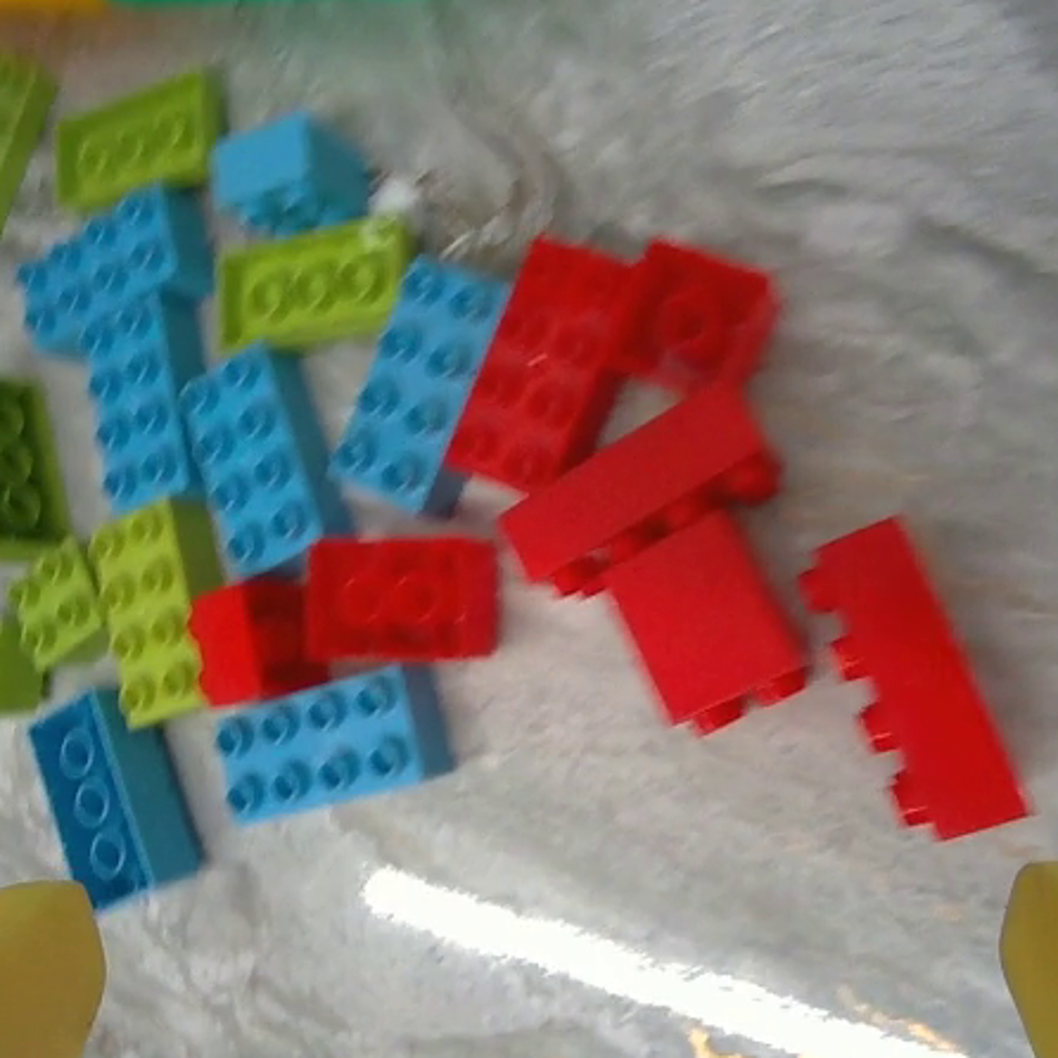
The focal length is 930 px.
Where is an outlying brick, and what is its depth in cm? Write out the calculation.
Location: (914, 674)
Endpoints: (845, 537), (975, 830)
Apparent span = √((975 − 845)² + (830 − 537)²) = 321 px
Actual span ≈ 6.3 cm
Depth = focal length × actual span ÷ apparent span = 930 × 6.3 ÷ 321 = 18.3 cm
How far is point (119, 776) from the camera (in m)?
0.274
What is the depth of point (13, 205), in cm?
34.0
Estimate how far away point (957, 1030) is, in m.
0.206
